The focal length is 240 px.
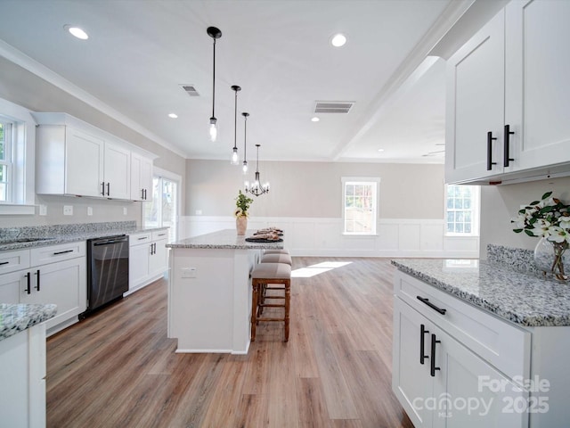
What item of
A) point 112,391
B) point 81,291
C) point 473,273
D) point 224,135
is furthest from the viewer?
point 224,135

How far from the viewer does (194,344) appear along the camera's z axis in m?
2.06

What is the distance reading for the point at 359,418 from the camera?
1.42 m

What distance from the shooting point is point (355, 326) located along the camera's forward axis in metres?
2.54

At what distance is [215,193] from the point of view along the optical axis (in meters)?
6.50

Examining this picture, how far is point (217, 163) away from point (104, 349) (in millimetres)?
5101

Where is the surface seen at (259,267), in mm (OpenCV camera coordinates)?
(-259, 541, 2420)

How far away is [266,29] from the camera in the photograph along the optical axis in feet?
6.59

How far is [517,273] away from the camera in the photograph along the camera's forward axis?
1252 mm

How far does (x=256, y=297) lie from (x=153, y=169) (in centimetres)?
383

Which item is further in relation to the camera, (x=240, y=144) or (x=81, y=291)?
(x=240, y=144)

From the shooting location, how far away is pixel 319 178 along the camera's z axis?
21.3 feet

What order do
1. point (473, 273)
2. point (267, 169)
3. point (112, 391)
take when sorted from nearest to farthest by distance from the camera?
point (473, 273) → point (112, 391) → point (267, 169)

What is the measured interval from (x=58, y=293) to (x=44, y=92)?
86.7 inches

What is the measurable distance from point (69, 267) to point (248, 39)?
9.37 ft

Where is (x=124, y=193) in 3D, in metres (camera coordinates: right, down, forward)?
(-2.41, -0.31, 3.55)

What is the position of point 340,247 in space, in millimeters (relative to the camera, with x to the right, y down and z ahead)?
(1515, 909, 6449)

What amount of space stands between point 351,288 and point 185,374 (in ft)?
8.92

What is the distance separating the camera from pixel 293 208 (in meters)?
6.52

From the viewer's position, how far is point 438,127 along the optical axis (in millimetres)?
4055

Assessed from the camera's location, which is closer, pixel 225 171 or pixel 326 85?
pixel 326 85

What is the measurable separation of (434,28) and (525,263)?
191 centimetres
